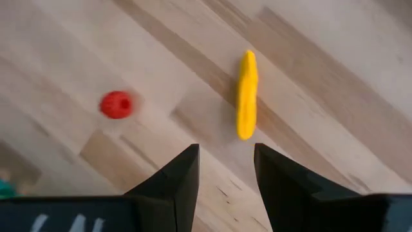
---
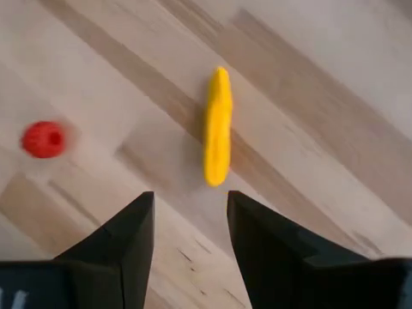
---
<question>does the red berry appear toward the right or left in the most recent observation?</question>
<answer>left</answer>
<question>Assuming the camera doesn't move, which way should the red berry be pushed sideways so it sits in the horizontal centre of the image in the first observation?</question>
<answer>right</answer>
